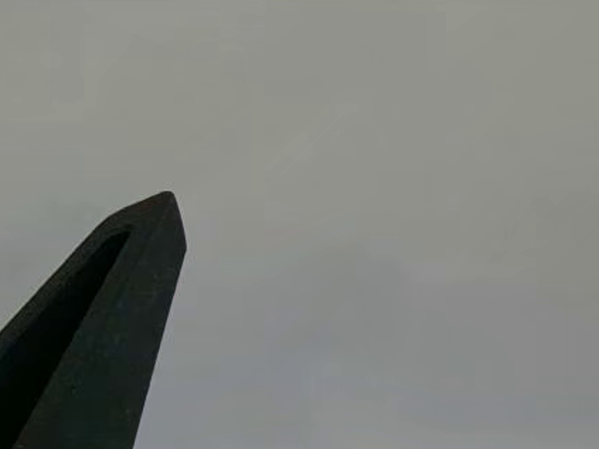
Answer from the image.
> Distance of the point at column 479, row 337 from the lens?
37.8 centimetres or so.
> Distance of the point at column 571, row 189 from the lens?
45.1 centimetres or so.
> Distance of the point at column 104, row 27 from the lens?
64.1 centimetres or so.
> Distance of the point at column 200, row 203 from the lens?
47.5 centimetres or so.
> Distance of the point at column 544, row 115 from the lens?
50.7 centimetres or so.
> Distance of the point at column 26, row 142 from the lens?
53.7 centimetres or so.
